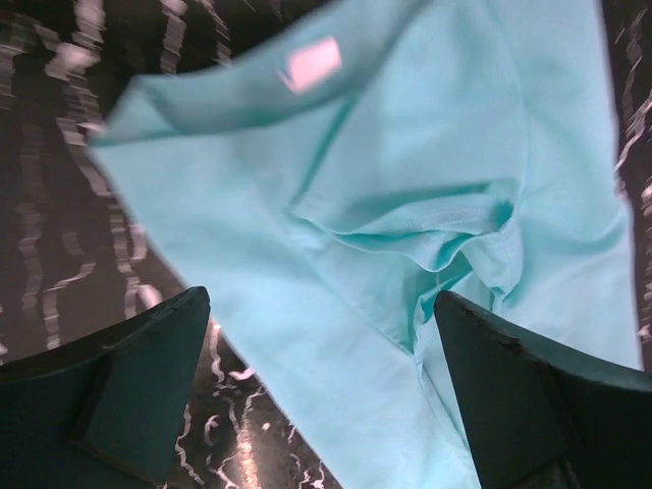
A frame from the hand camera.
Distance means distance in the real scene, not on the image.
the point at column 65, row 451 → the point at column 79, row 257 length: 192 mm.
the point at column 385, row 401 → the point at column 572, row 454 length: 224 mm.
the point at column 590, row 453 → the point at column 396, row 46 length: 196 mm.
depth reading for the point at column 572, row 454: 69 mm.
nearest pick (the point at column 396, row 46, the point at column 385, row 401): The point at column 396, row 46.
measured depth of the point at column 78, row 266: 233 mm.
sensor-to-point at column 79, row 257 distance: 232 mm.
